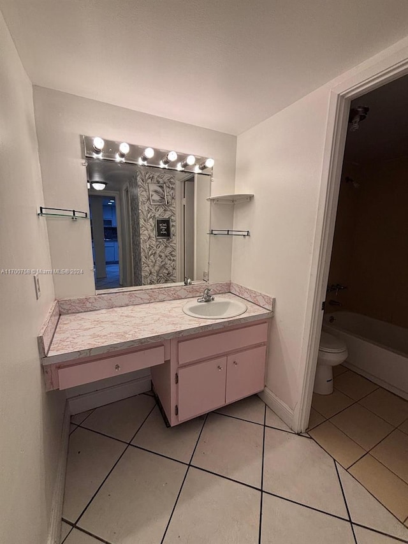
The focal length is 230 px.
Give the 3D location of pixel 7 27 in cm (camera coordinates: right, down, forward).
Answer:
(-80, -99, 93)

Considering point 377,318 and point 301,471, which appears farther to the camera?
point 377,318

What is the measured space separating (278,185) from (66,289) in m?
1.66

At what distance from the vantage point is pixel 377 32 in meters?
0.95

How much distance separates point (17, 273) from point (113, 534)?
1.28m

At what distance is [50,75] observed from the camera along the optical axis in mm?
1248

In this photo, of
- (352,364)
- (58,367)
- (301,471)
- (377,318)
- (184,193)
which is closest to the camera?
(58,367)

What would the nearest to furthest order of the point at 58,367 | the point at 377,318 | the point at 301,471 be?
the point at 58,367 → the point at 301,471 → the point at 377,318

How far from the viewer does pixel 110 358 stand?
126 cm

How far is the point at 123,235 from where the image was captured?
5.68 feet

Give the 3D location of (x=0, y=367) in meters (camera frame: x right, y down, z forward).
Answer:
(-0.56, 0.26, 0.63)

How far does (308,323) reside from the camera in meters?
1.47

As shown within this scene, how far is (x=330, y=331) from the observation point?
8.39 feet

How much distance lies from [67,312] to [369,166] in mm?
3559

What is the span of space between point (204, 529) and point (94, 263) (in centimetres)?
162

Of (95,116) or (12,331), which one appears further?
(95,116)

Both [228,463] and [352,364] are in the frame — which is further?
[352,364]

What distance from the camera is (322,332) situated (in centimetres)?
234

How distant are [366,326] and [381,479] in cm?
197

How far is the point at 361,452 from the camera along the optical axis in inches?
58.6

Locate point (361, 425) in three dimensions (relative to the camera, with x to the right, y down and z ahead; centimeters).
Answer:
(118, 115, 170)

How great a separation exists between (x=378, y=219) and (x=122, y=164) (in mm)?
2920

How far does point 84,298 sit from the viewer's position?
1.62 meters
